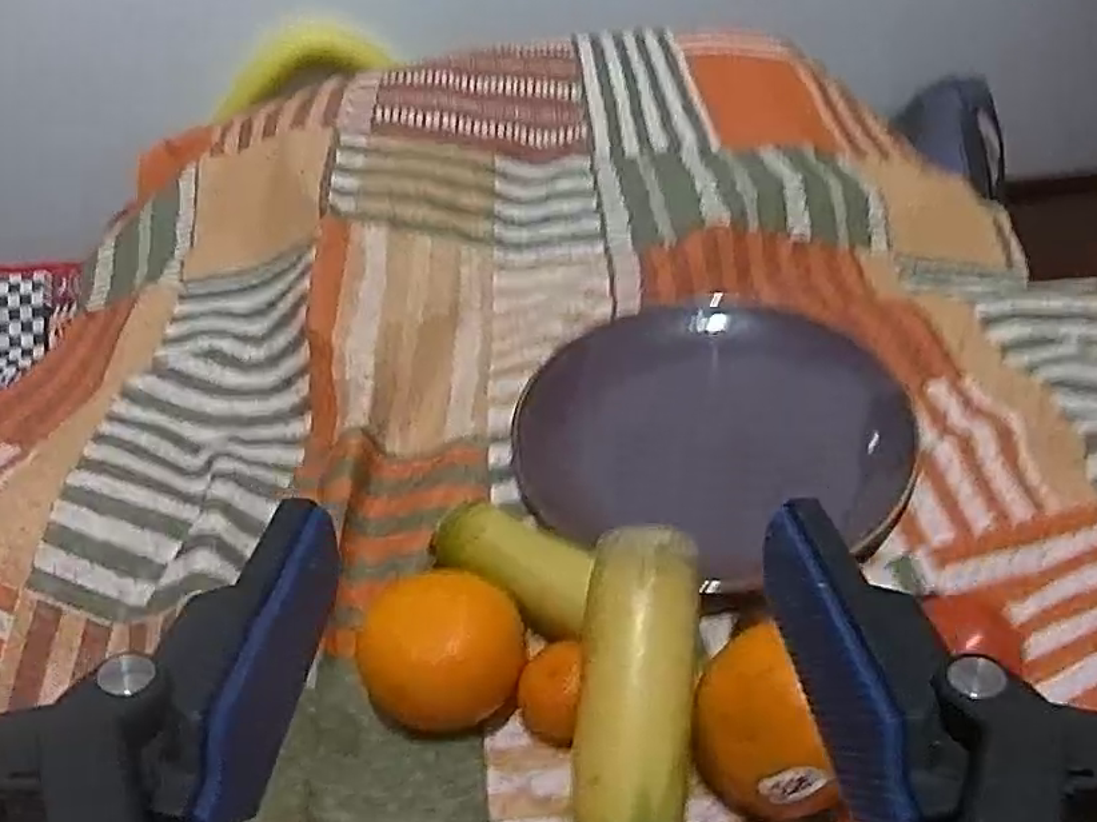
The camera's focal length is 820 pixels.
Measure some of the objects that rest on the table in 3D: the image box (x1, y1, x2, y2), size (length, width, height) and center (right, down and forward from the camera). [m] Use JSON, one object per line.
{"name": "orange fruit", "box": [355, 570, 526, 735], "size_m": [0.053, 0.053, 0.027], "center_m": [-0.038, 0.090, 0.286]}

